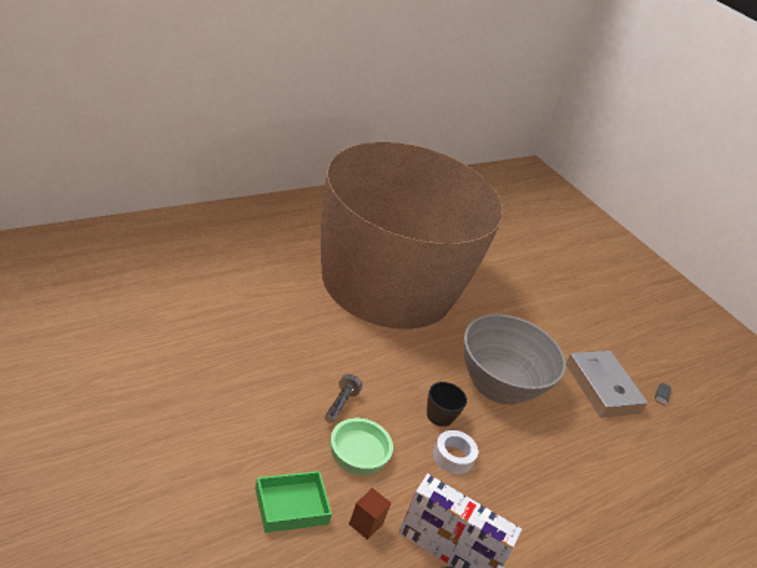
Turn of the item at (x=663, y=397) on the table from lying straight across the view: 63 deg
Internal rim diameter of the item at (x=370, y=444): 6.2 centimeters
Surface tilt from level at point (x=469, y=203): 85 deg
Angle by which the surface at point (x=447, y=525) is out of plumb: 0 deg
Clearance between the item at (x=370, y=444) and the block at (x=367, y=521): 4.0 centimeters
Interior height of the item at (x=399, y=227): 16.1 centimeters
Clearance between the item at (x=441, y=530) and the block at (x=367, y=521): 1.8 centimeters
